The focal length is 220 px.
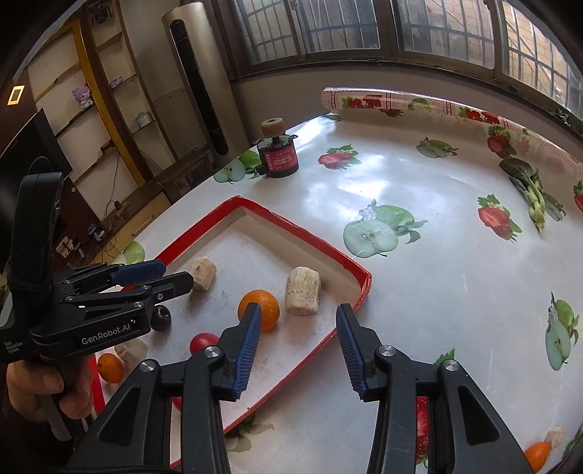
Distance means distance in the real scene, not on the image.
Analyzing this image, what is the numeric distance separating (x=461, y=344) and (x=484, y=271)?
8.7 centimetres

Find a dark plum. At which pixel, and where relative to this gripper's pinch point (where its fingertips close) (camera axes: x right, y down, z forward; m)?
[160, 317], offset (-0.139, 0.030, 0.060)

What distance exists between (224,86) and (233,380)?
6.635 feet

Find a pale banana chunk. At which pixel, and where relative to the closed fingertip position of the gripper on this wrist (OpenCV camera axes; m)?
(200, 272), offset (-0.098, -0.015, 0.081)

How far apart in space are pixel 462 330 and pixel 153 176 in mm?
2174

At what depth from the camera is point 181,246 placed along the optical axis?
0.252m

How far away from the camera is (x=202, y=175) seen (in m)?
1.563

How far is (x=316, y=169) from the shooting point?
339mm

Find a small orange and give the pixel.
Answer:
(109, 366)

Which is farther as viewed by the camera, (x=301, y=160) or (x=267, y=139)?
(x=301, y=160)

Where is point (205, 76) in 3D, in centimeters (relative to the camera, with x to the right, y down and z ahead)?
(-70.7, -134.3, 122.4)

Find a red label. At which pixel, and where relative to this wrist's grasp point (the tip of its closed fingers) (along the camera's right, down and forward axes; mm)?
(277, 154), offset (-31, -181, 183)

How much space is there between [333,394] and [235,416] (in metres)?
0.080

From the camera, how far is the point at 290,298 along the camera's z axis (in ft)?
0.569

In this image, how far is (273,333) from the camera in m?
0.181

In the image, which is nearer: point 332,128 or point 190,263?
point 190,263

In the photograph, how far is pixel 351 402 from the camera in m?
0.135

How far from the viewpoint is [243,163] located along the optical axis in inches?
14.49

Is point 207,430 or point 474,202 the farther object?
point 474,202

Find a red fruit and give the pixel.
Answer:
(202,340)

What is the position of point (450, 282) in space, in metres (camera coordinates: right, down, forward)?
(0.145, 0.029, 0.176)

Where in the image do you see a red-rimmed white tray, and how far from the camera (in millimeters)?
(261,255), 240 millimeters

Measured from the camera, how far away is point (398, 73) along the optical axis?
0.816 metres
